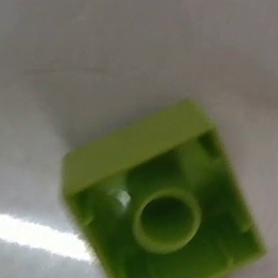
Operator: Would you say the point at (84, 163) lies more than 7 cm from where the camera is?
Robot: Yes
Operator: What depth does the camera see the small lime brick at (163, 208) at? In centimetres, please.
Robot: 11
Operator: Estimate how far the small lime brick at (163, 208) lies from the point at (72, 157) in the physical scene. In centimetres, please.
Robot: 2
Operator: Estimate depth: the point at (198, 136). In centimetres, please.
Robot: 9
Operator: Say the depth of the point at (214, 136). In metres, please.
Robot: 0.10
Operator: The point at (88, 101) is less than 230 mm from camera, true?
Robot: Yes
